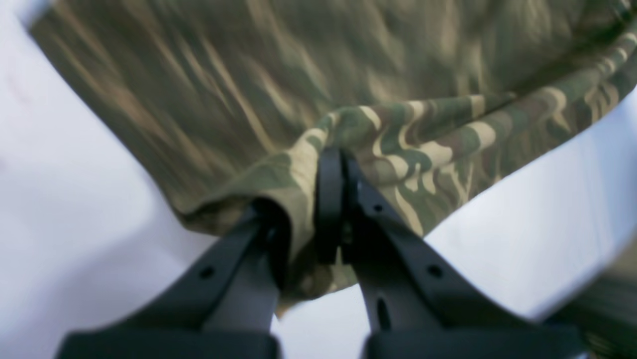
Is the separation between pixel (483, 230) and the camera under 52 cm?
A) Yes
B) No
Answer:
A)
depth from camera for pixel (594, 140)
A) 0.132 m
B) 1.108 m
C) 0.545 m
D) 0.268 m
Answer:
D)
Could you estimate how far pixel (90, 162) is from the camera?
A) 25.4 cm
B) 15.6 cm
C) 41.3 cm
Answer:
A)
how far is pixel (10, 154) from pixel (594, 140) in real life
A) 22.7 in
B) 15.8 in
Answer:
A)
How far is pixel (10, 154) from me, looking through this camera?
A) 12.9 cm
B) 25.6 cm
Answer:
B)
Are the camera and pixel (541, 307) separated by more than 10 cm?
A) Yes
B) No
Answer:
A)
